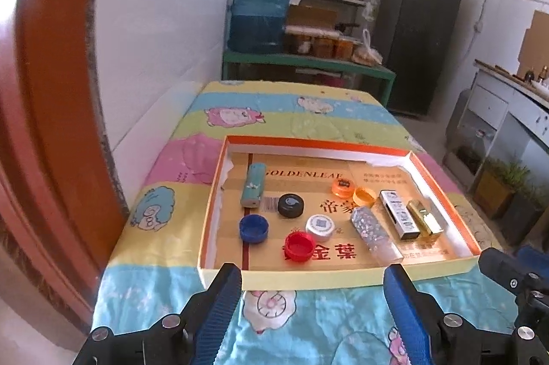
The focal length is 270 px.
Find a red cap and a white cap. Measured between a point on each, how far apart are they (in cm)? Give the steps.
Red cap: at (299, 246), depth ≈ 26.7 cm
White cap: at (320, 225), depth ≈ 28.1 cm
Gap in the image plane ≈ 3.0 cm
Depth gap = 28.1 - 26.7 = 1.4 cm
Total distance = sqrt(gap in the image plane^2 + depth gap^2) = sqrt(3.0^2 + 1.4^2) = 3.3 cm
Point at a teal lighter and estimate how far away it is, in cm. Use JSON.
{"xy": [252, 186], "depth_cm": 30.8}
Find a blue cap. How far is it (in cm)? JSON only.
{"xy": [253, 228], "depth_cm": 26.3}
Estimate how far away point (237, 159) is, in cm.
37.2
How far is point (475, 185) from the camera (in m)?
1.361
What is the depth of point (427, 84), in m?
2.154
